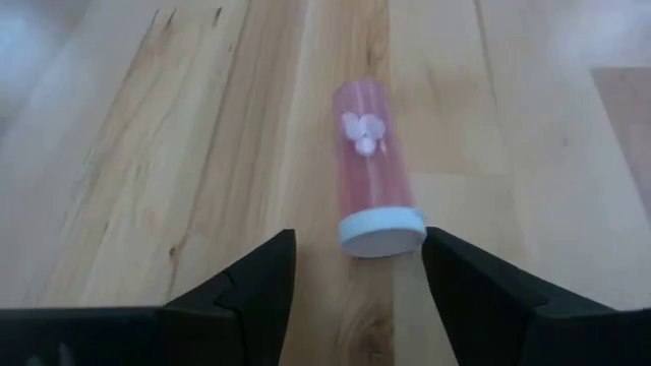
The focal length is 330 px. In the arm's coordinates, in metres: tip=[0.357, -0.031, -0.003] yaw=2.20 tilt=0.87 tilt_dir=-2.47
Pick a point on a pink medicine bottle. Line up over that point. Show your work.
Pink medicine bottle: at (372, 168)
Going straight down, the gripper lands at: (359, 243)
Gap right in the picture ≈ 0.007 m
Gap up in the picture ≈ 0.030 m
Picture right, in the arm's axes = (cos(yaw), sin(yaw)) = (cos(2.20), sin(2.20)) = (-0.589, 0.808)
Picture up, in the arm's axes = (-sin(yaw), cos(yaw)) = (-0.808, -0.589)
Move = gap right × picture right + gap up × picture up = 0.007 × (-0.589, 0.808) + 0.030 × (-0.808, -0.589) = (-0.028, -0.012) m
New position = tip + move = (0.357, -0.031) + (-0.028, -0.012) = (0.329, -0.043) m
Distance to move = √((-0.028)² + (-0.012)²) = 0.030 m
Lined up before the move (within 0.02 m)? 0.030 ≥ 0.02, so no
